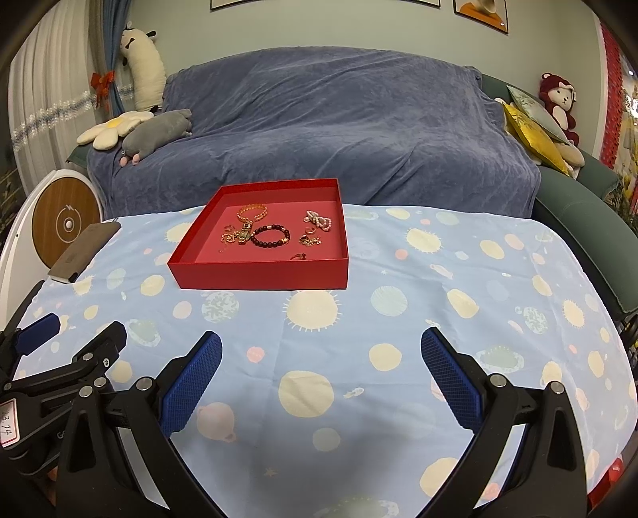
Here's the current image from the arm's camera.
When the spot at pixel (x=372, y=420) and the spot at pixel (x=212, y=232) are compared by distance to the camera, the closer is the spot at pixel (x=372, y=420).
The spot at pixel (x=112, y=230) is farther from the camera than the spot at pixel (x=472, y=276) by twelve centimetres.
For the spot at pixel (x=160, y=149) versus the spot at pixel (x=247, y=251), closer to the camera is the spot at pixel (x=247, y=251).
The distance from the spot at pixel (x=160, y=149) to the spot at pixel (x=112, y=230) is seventy-six centimetres.
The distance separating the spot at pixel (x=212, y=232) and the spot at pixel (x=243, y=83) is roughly one hundred eighteen centimetres.
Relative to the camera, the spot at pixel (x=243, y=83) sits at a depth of one hundred eight centimetres.
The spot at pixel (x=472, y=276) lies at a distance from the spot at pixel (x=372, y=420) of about twenty-five centimetres.
